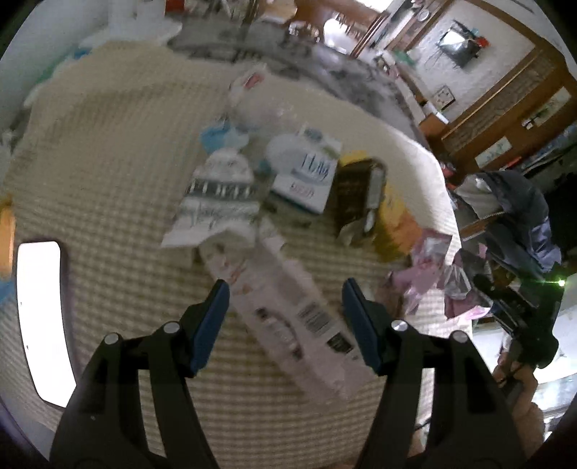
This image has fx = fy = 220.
Question: depth from camera for the point at (240, 355)
I need it in mm. Just the number.
Answer: 159

Question: depth from camera for the point at (332, 363)
I need it in mm. Just the number.
Answer: 138

Question: depth from camera for the point at (127, 314)
I need it in mm. Just the number.
Answer: 136

Question: depth from camera for the point at (104, 233)
I need it in mm. Just the number.
Answer: 149

